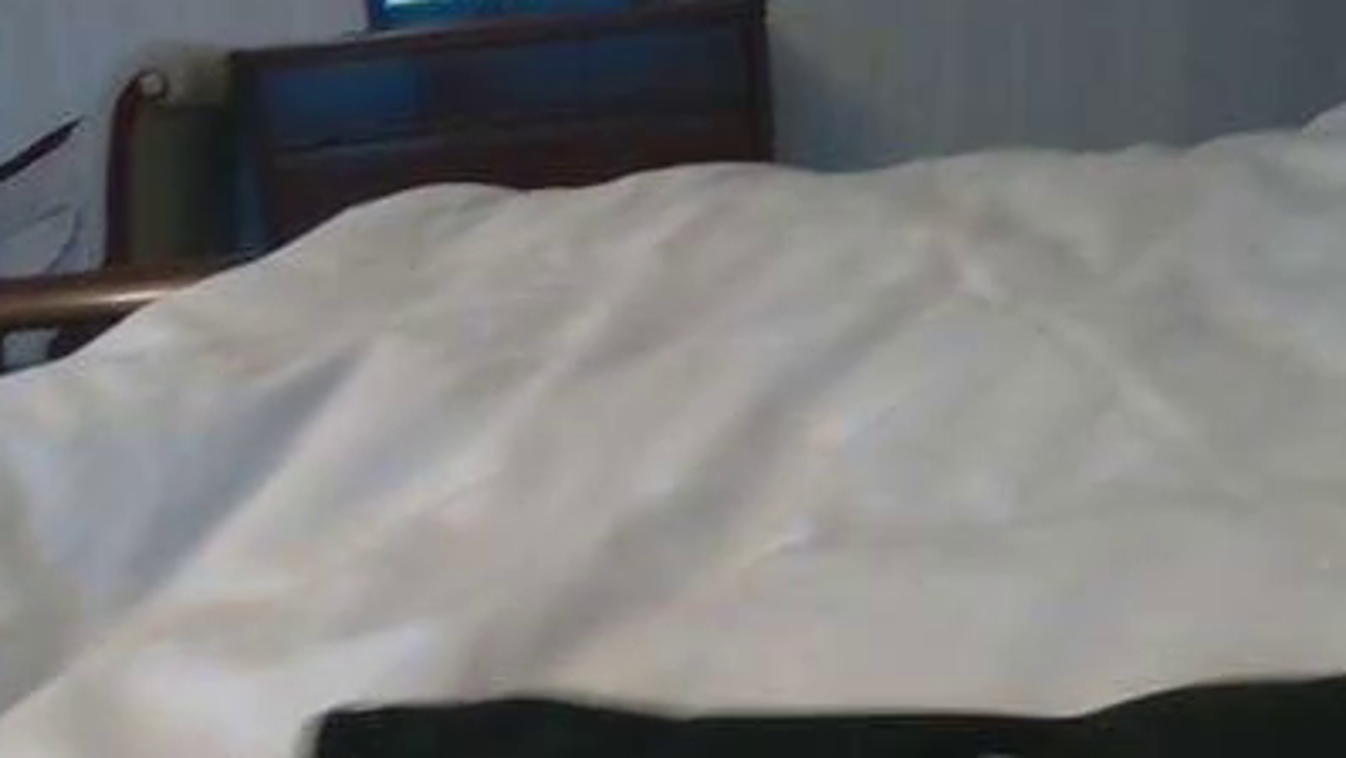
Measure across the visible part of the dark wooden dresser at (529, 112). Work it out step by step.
Physical span ≈ 115.3 cm
Edge pixels: (237, 152), (767, 81)
Apparent span = √((767 - 237)² + (152 - 81)²) = 535 px
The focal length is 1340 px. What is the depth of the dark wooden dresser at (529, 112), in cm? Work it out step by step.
Depth = focal length · physical span / apparent span = 1340 · 115.3 / 535 = 288.8 cm
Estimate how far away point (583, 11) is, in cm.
280.7
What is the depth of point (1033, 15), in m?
3.264
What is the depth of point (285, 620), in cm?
35.0
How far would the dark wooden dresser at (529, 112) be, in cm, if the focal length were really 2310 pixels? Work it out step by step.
Depth = focal length · physical span / apparent span = 2310 · 115.3 / 535 = 497.8 cm
